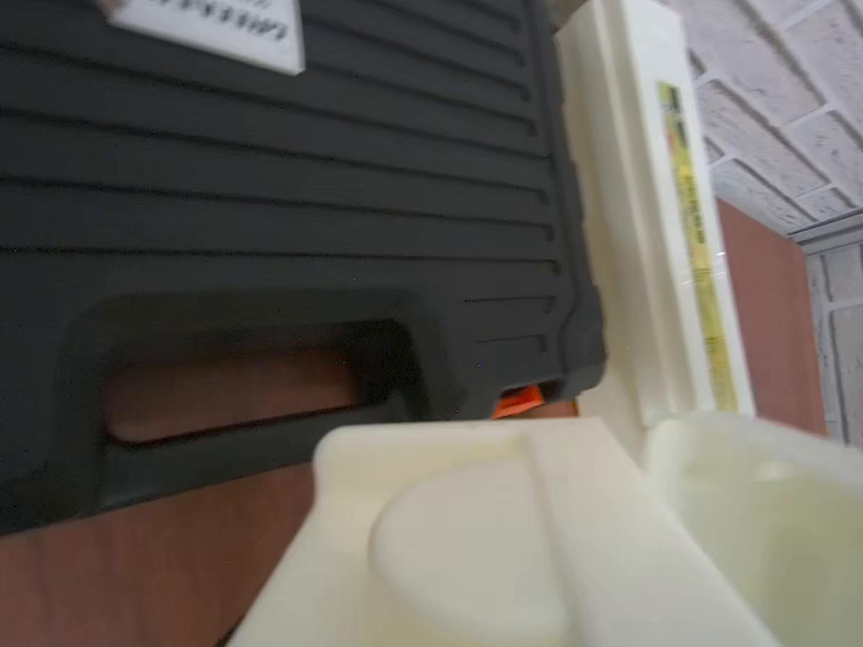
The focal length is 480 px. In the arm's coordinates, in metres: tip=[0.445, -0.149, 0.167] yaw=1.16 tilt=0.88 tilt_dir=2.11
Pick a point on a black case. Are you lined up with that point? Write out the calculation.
Black case: pixel (134, 169)
Going straight down, the gripper lands at: (249, 531)
Gap right in the picture ≈ -0.059 m
Gap up in the picture ≈ 0.105 m
Picture right, in the arm's axes = (cos(yaw), sin(yaw)) = (cos(1.16), sin(1.16)) = (0.399, 0.917)
Picture up, in the arm's axes = (-sin(yaw), cos(yaw)) = (-0.917, 0.399)
Move = gap right × picture right + gap up × picture up = -0.059 × (0.399, 0.917) + 0.105 × (-0.917, 0.399) = (-0.120, -0.012) m
Goal = tip + move = (0.445, -0.149) + (-0.120, -0.012) = (0.325, -0.161) m
Distance to move = √((-0.120)² + (-0.012)²) = 0.121 m
Lined up (within 0.02 m)? 0.121 ≥ 0.02, so no
